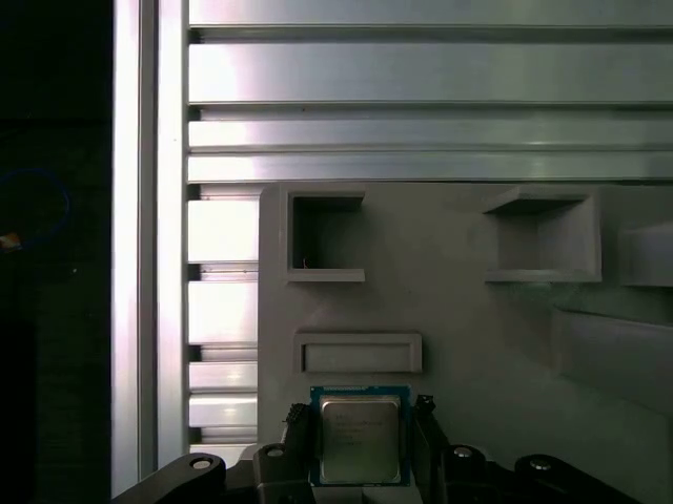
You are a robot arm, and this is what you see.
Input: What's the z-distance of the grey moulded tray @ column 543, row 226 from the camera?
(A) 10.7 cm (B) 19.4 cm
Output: (B)
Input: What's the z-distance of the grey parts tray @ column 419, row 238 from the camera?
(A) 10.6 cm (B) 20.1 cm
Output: (B)
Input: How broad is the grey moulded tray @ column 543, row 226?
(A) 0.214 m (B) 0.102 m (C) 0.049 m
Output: (C)
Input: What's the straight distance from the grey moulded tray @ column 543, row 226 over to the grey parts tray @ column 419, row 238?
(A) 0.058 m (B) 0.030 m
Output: (A)
